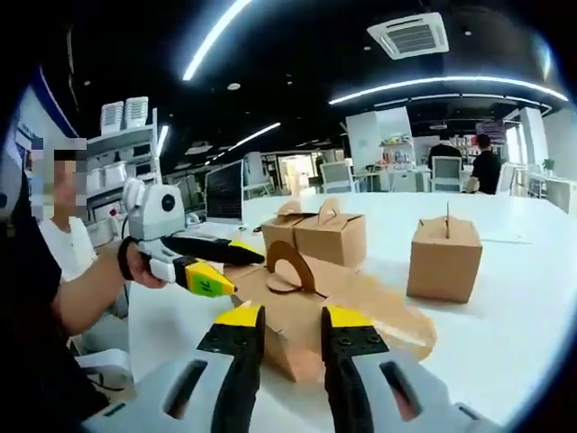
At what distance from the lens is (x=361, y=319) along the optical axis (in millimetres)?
87

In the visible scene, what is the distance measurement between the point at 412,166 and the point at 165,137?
5542mm

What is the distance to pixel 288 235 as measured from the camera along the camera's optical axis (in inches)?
13.91

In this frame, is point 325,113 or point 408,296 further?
point 325,113

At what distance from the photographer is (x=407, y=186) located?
2666mm

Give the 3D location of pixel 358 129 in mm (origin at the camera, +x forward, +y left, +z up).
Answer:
(4379, -1713, 2303)

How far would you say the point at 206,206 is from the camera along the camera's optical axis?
92.1 cm

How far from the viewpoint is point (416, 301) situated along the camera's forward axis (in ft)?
0.639

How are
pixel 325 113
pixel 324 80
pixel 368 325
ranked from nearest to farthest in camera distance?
pixel 368 325
pixel 324 80
pixel 325 113

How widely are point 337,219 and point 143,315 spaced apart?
40.4 centimetres

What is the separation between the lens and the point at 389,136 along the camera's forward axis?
343.6cm

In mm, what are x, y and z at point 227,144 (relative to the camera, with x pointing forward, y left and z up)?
(4919, 1855, 2077)

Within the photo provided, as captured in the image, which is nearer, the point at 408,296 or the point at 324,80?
the point at 408,296

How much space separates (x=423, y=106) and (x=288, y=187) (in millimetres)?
4658

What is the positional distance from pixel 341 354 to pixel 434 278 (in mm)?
197

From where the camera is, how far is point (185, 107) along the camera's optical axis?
9.234 feet

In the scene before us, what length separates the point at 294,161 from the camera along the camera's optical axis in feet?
17.157

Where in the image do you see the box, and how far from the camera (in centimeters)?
[297, 311], 12.3 centimeters
